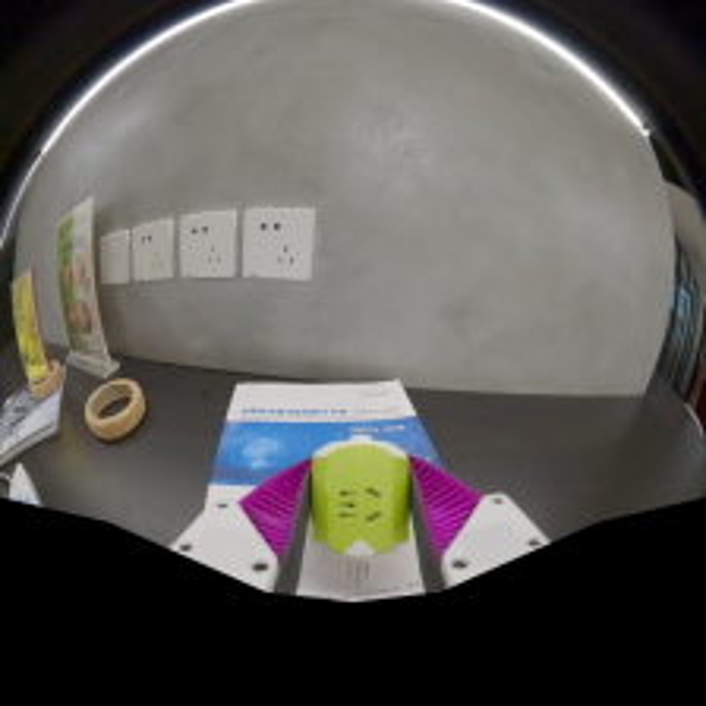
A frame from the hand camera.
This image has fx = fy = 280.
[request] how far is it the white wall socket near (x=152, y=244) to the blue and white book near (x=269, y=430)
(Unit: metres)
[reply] 0.313m
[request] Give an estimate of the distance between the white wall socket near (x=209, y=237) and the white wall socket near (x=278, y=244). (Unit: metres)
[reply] 0.097m
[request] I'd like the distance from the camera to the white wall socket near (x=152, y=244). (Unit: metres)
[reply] 0.294m
